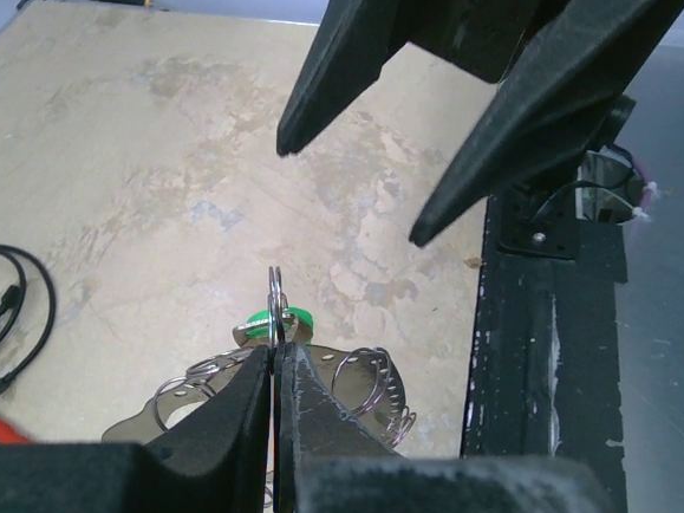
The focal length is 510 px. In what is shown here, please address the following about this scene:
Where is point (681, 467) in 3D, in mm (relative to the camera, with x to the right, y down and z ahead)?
(241, 151, 372)

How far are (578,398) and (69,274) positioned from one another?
46.1cm

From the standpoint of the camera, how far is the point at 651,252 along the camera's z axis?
478 mm

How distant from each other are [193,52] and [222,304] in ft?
1.309

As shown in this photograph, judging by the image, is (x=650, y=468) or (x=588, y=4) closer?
(x=588, y=4)

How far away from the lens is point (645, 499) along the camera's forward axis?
360 mm

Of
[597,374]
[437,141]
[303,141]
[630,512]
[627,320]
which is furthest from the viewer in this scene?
[437,141]

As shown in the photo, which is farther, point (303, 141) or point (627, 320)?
point (627, 320)

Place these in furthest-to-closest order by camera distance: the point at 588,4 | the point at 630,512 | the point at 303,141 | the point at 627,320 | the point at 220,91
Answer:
the point at 220,91, the point at 627,320, the point at 630,512, the point at 303,141, the point at 588,4

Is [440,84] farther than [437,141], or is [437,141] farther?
[440,84]

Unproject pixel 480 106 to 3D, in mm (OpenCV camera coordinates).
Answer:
(160, -174, 605)

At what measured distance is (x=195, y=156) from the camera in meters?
0.563

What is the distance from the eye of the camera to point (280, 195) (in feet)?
1.732

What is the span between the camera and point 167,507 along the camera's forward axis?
0.041m

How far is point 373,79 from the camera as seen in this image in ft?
0.568

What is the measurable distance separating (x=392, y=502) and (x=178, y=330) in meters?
0.437

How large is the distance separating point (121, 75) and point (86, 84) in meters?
0.045

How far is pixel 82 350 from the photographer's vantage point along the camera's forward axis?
428 millimetres

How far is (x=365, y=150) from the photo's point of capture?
56.5cm

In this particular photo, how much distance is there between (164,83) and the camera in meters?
0.639

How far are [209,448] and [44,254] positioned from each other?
50.0 centimetres

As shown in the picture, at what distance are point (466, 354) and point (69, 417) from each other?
1.084 feet

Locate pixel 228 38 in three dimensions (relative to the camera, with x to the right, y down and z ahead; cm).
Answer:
(-15.7, -29.9, 69.2)
